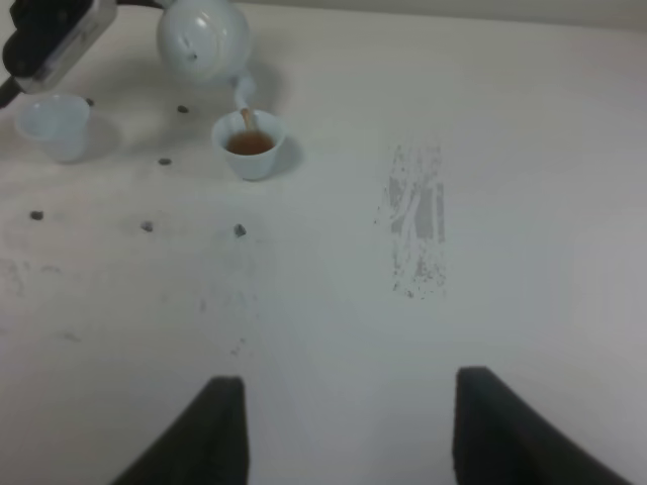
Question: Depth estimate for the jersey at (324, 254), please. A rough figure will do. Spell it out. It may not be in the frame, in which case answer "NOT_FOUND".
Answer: NOT_FOUND

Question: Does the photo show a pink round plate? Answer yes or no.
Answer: No

Question: Locate a small flared teacup with one point. It may not be in the frame, in which case answer "NOT_FOUND".
Answer: (250, 144)

Question: Looking at this photo, what's the depth of the spot at (554, 406)? A rough figure will do. Spell it out.
Answer: Thirty-nine centimetres

Question: At what distance from the camera does the spot at (579, 272) appear? A rough figure will do. Spell it out.
Answer: Forty-seven centimetres

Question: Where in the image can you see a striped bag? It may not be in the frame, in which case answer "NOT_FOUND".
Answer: NOT_FOUND

